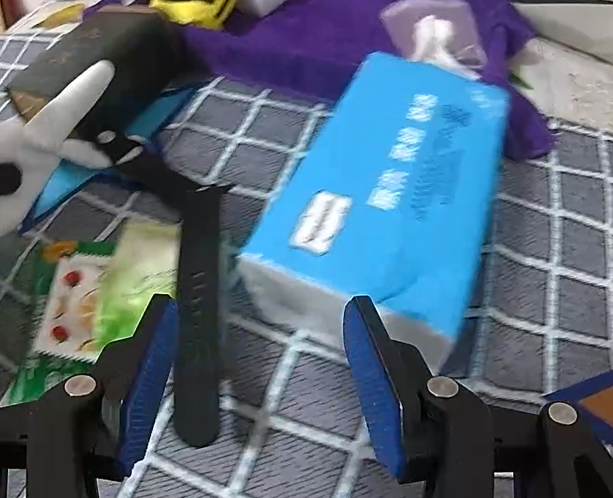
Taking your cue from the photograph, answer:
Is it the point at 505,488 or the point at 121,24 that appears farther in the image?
the point at 121,24

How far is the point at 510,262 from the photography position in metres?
0.211

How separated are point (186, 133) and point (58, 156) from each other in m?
0.091

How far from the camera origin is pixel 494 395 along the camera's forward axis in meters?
0.171

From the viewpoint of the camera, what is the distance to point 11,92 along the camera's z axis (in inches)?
9.06

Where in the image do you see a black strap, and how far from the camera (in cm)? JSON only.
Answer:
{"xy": [198, 315], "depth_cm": 17.2}

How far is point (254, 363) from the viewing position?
0.616ft

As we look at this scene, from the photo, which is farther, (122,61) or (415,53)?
(415,53)

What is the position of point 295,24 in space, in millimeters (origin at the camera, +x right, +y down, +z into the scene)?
(-6, -205, 348)

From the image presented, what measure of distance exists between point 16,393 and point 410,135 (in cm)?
23.6

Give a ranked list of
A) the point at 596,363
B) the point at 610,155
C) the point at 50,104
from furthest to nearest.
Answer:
the point at 610,155 → the point at 50,104 → the point at 596,363

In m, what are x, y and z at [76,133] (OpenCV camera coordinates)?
(-0.149, -0.073, 0.236)

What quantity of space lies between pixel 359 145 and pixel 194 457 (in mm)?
158

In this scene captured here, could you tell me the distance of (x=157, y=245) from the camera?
0.637ft

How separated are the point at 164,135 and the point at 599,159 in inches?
12.29

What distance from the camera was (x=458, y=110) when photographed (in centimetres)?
19.3

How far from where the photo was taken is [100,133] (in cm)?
25.3

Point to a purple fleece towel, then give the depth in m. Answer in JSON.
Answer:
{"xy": [355, 26], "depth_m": 0.344}

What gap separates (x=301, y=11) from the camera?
1.194 ft
